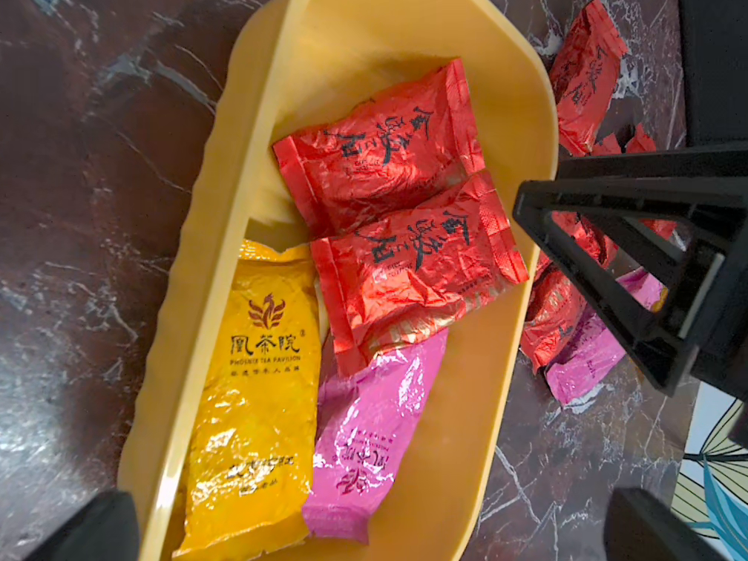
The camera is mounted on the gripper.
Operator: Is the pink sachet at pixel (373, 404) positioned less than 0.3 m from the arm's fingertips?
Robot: yes
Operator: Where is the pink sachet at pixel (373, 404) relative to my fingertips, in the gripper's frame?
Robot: 0.003 m right, 0.084 m down, 0.109 m forward
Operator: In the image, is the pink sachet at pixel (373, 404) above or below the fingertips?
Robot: above
